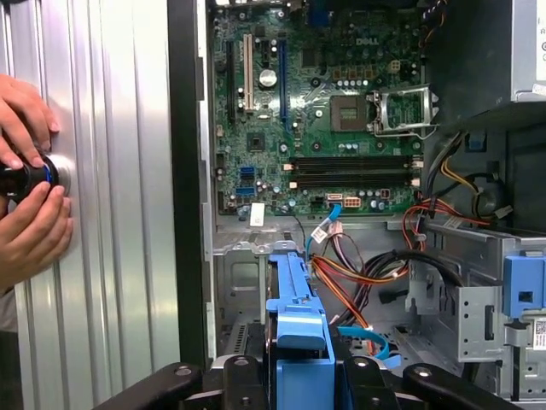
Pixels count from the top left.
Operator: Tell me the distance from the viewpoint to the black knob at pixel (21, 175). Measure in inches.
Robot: about 14.8 inches
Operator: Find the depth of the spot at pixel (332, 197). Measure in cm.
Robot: about 39.7 centimeters
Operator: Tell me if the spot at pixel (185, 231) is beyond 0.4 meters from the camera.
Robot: no
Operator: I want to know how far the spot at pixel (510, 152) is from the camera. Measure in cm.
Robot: about 40.0 centimeters
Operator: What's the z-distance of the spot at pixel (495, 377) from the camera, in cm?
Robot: about 27.2 centimeters
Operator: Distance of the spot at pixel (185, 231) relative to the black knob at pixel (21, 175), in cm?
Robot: about 25.7 centimeters
